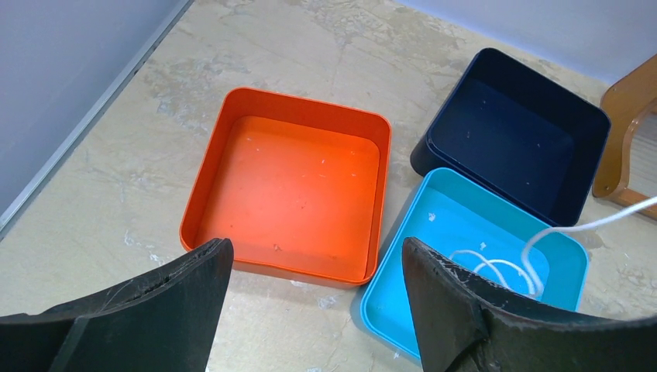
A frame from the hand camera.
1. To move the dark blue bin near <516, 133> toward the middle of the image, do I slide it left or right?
left
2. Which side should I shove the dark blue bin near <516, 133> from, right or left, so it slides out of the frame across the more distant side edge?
right
